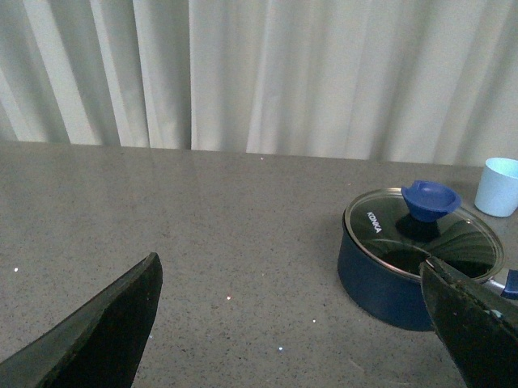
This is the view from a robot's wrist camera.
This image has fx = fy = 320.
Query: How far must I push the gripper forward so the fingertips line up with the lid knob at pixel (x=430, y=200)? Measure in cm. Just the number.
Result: 22.8
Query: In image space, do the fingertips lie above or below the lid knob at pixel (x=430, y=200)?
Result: below
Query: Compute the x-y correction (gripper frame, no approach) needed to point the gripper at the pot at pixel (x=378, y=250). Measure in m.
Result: 0.119 to the right / 0.150 down
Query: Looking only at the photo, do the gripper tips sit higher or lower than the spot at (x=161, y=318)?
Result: higher
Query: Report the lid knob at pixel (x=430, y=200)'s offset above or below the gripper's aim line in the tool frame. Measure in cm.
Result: 10.9 down
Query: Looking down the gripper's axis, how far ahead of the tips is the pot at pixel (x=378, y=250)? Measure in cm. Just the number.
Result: 19.2
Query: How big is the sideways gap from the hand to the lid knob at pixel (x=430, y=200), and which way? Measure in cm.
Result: 18.2 to the right
